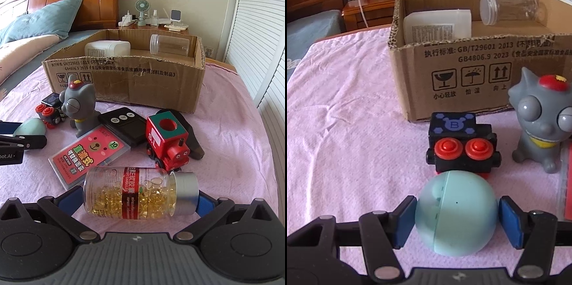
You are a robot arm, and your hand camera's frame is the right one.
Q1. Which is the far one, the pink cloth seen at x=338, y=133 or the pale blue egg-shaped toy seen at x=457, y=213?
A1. the pink cloth

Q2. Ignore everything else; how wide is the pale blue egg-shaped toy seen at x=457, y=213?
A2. 46 mm

